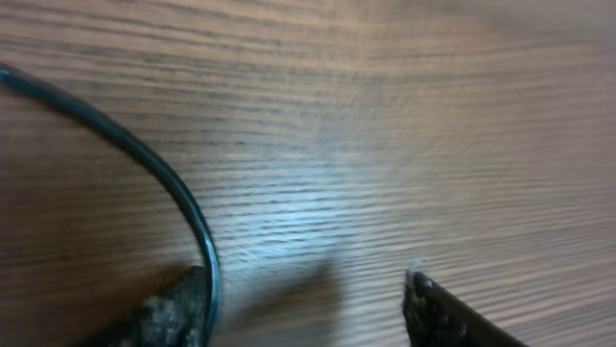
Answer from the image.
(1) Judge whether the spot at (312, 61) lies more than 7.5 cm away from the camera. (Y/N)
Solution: Y
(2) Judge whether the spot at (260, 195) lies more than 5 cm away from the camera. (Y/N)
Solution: Y
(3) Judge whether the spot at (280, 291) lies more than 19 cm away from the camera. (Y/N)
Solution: N
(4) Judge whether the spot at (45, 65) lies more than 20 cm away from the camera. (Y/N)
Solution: N
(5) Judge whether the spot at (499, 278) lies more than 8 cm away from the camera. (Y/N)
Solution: Y
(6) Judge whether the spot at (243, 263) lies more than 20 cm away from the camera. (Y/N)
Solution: N
